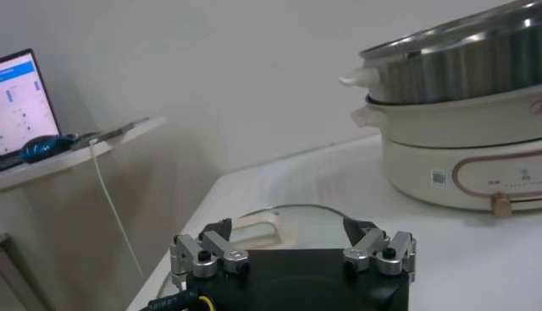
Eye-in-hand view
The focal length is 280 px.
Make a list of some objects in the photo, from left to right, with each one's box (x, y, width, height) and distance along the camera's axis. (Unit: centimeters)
laptop: [0, 49, 60, 122], 69.4 cm
blue computer mouse: [20, 134, 56, 29], 46.4 cm
beige plastic handle: [232, 212, 63, 37], 35.6 cm
beige plastic handle: [340, 68, 40, 20], 37.7 cm
white electric cooker: [341, 0, 201, 216], 29.2 cm
stainless steel steamer pot: [341, 0, 201, 105], 25.9 cm
beige plastic handle: [351, 106, 37, 25], 40.6 cm

